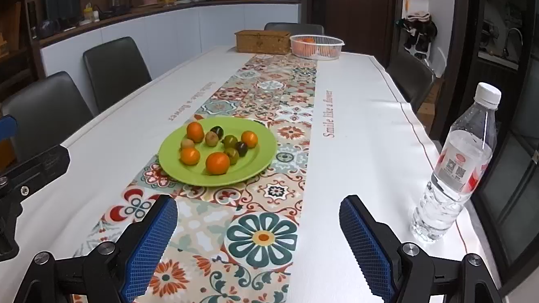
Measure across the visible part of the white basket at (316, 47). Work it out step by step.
Real size ≈ 23.7 cm
Edge pixels: (290, 47), (342, 47)
Apparent size = 342 - 290 = 52 px
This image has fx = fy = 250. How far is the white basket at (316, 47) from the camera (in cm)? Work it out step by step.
Depth = focal length * real size / apparent size = 250 * 23.7 / 52 = 113.9 cm
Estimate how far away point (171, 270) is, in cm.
25.3
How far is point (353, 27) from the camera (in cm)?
222.7
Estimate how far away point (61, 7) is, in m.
1.01
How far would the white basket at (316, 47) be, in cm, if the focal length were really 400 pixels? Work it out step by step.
Depth = focal length * real size / apparent size = 400 * 23.7 / 52 = 182.3 cm
